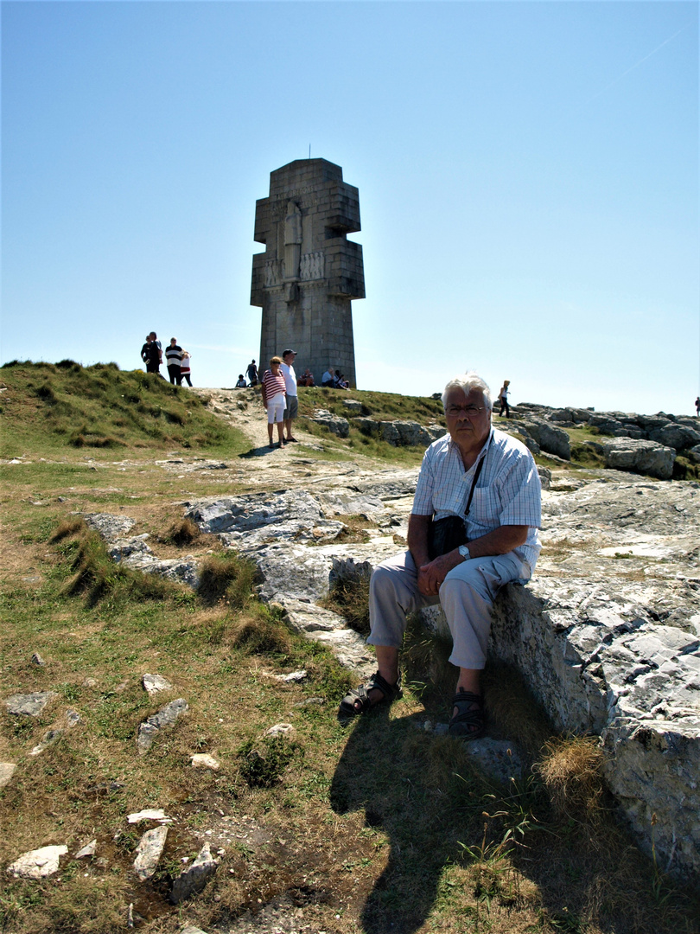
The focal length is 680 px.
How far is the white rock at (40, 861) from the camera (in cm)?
277.3
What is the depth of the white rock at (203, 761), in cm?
346.3
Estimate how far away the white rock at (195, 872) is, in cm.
275.0
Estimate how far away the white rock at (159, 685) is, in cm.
420.7
